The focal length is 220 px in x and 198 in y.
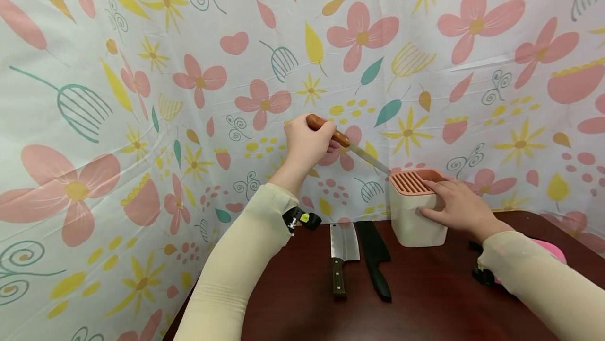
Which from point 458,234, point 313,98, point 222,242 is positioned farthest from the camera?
point 458,234

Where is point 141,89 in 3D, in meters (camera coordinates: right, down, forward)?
(-0.327, -0.192, 0.479)

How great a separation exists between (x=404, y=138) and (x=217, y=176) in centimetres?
57.8

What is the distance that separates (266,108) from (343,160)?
0.888 feet

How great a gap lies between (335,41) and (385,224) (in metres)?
0.602

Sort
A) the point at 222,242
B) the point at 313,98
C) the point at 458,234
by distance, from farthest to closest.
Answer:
1. the point at 458,234
2. the point at 313,98
3. the point at 222,242

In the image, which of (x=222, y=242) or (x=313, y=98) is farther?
(x=313, y=98)

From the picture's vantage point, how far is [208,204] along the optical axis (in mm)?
756

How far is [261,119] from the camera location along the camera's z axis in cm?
61.9

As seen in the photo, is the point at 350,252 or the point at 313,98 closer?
the point at 313,98

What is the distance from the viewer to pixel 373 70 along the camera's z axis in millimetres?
527

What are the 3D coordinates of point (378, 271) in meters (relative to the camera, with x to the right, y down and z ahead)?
(0.211, 0.279, 0.563)

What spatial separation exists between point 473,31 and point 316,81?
33.3 cm

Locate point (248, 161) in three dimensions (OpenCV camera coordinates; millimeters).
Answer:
(-139, -33, 684)

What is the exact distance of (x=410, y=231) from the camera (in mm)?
602

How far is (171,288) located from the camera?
51.6 cm

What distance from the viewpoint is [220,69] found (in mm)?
559

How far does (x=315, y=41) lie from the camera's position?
0.503 meters

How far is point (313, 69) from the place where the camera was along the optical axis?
0.529 m

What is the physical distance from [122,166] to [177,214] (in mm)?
206

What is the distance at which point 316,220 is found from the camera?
381 millimetres

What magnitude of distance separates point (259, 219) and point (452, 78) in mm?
531
